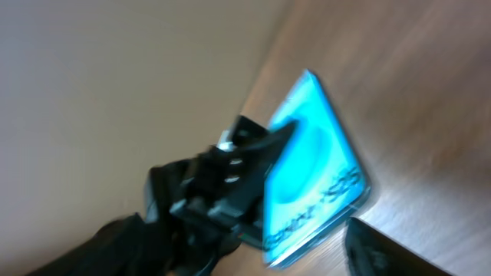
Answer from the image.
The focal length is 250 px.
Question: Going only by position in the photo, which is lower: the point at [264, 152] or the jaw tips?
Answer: the jaw tips

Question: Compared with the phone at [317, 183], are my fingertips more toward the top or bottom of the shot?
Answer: bottom

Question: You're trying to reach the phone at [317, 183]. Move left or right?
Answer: right

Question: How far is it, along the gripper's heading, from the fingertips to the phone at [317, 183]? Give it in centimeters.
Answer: 5.4 centimeters

